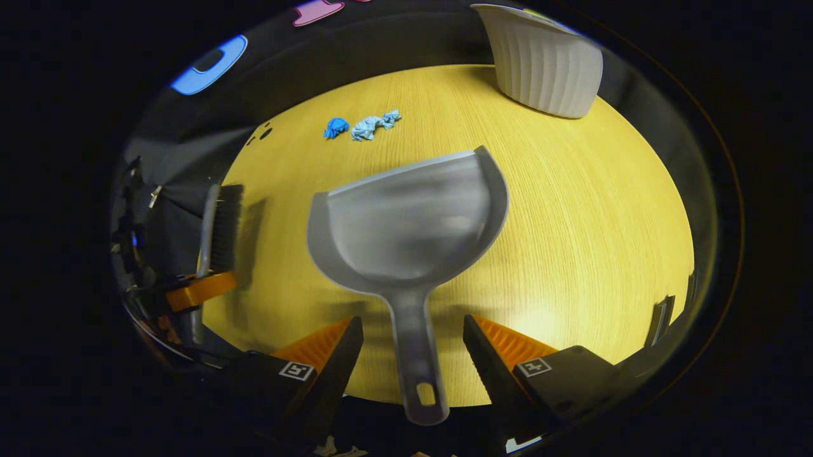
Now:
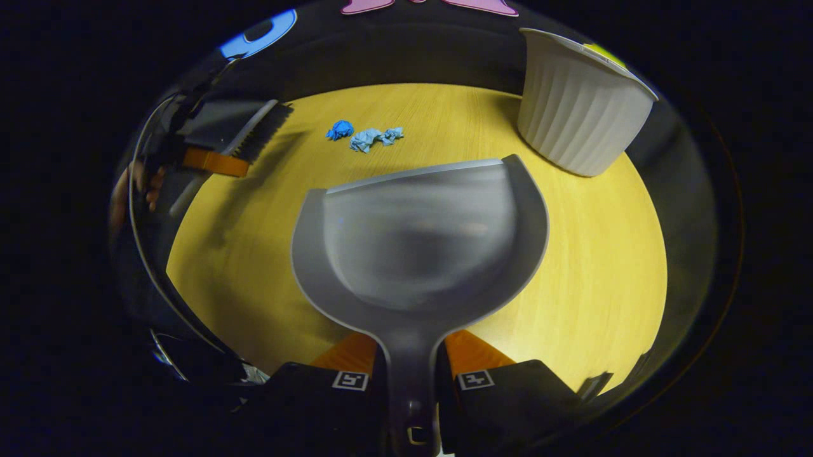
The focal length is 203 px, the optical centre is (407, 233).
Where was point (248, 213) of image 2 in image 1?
[267, 227]
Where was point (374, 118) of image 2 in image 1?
[364, 109]
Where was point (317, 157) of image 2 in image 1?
[323, 156]
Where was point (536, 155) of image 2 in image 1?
[527, 108]
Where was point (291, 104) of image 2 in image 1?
[271, 123]
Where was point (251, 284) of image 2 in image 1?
[294, 295]
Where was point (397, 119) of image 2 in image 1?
[387, 105]
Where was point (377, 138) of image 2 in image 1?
[378, 124]
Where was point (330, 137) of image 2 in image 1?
[328, 136]
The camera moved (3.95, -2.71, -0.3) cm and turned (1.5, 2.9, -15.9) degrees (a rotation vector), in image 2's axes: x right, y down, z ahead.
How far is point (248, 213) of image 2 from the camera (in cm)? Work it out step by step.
Same point in image 1: (267, 227)
Lens distortion: too large to triangulate
Depth ≈ 25.0 cm
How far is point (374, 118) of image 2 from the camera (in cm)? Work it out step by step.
Same point in image 1: (364, 109)
Lens distortion: too large to triangulate
Depth ≈ 31.6 cm
